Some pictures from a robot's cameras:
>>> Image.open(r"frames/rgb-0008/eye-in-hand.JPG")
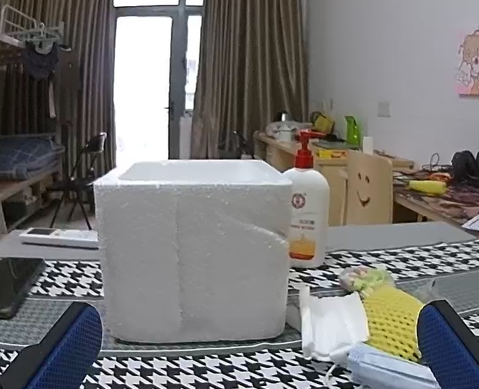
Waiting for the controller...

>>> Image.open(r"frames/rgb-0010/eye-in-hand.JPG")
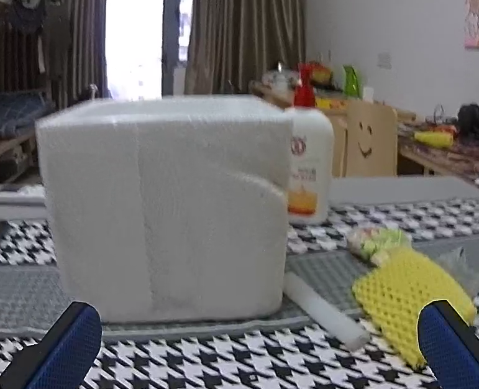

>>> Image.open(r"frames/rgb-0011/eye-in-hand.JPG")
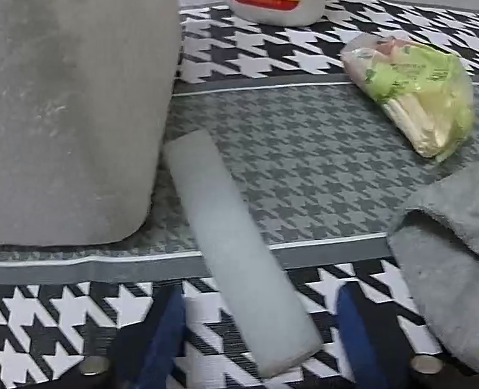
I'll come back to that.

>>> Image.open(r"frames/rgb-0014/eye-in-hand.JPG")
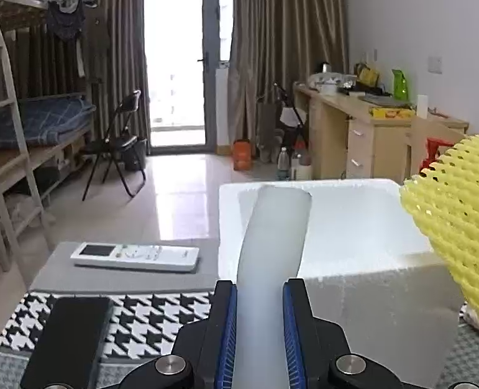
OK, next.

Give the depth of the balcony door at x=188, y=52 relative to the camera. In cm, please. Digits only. 370.2
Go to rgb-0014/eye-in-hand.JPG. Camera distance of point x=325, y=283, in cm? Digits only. 21.8
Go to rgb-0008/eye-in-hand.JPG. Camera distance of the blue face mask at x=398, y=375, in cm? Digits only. 25.9
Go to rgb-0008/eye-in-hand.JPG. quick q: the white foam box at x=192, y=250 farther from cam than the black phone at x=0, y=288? no
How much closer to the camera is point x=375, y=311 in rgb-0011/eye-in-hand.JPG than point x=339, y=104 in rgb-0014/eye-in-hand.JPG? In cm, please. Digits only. 214.9
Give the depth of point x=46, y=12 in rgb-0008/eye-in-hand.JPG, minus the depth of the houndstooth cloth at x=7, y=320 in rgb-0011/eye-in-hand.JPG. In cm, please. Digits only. 322.5
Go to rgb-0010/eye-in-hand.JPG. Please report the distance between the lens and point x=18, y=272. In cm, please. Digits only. 35.5
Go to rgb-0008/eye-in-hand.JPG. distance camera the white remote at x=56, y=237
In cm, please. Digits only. 60.4
